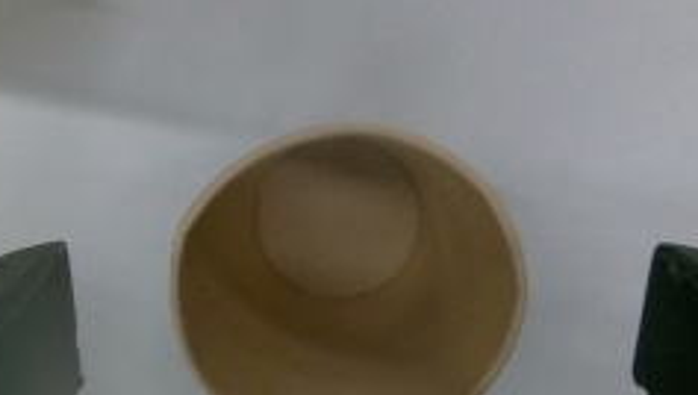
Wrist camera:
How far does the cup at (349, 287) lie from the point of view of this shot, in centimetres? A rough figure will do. 21 cm
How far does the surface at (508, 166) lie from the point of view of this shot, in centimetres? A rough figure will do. 21 cm
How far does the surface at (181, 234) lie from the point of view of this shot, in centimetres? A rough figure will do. 13 cm
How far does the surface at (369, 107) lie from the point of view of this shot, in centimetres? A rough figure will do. 20 cm
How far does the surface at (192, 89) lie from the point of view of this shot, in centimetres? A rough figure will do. 20 cm
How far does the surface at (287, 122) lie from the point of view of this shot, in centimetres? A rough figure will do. 20 cm
